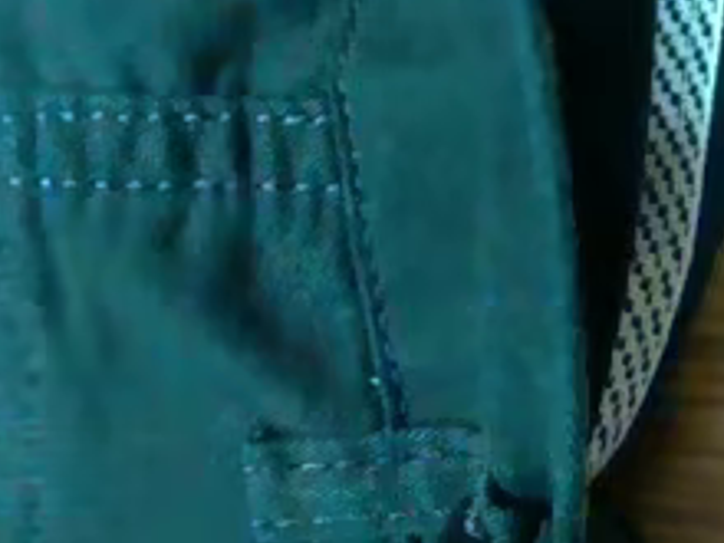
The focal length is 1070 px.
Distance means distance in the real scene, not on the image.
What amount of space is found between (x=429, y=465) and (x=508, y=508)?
2.2cm

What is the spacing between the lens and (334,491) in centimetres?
11.6

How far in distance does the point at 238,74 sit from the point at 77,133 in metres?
0.024

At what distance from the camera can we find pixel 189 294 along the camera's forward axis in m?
0.128

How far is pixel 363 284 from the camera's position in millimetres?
116

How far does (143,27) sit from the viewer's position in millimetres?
134

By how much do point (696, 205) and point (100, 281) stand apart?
0.074m

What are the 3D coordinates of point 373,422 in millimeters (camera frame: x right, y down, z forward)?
(2, 15, 115)

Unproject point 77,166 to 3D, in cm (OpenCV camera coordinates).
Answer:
(-3.4, -1.3, 13.8)

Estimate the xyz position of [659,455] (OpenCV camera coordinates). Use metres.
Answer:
(0.028, 0.017, 0.099)

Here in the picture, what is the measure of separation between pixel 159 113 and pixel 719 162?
68 mm

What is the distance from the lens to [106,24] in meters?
0.137

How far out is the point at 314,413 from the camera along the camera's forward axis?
0.388 ft

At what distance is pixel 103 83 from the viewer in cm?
13.7

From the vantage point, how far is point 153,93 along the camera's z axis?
0.436 ft

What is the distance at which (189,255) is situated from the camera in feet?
0.422

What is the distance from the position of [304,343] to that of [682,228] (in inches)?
1.73

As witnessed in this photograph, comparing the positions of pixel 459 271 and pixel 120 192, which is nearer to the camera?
pixel 459 271
